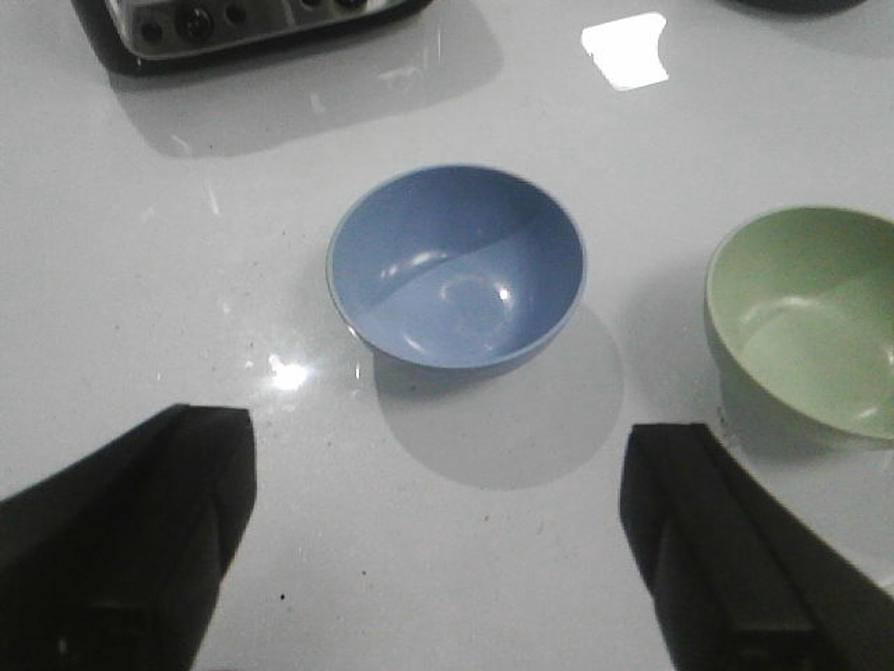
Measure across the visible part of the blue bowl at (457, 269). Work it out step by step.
Actual span ≈ 13.1 cm
Edge pixels: (327, 268), (584, 268)
Apparent span = 584 - 327 = 257 px
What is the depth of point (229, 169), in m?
0.473
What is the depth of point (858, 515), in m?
0.325
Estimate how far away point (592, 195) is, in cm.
44.7
